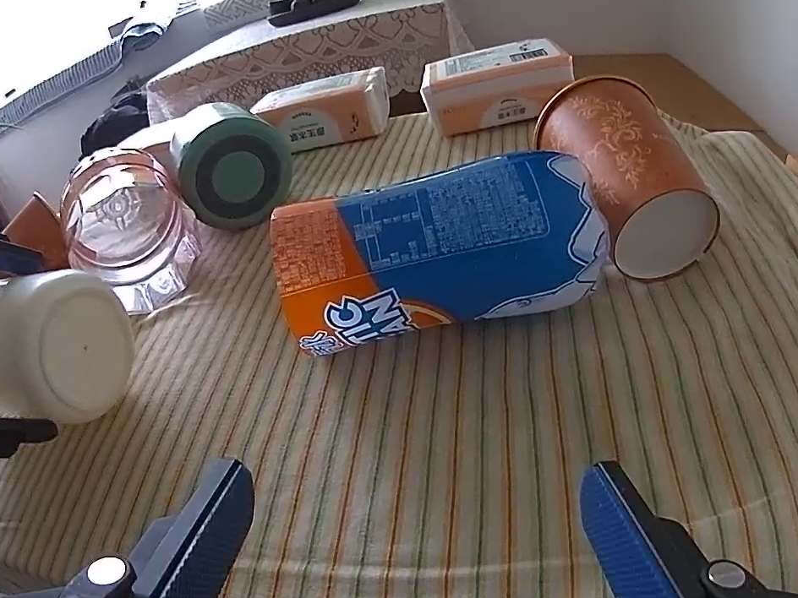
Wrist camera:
A puck slides from the patterned orange paper cup horizontally toward the right border of the image. Will it go over the image's central vertical line?
No.
In a mirror-image copy of the picture, is the patterned orange paper cup farther left than the green canister?
Yes.
To keep a napkin apart from the green canister, which side of the photo, right or left, should it be placed on?
Right.
Is it correct to say that the green canister sits nearer to the camera than the patterned orange paper cup?
No.
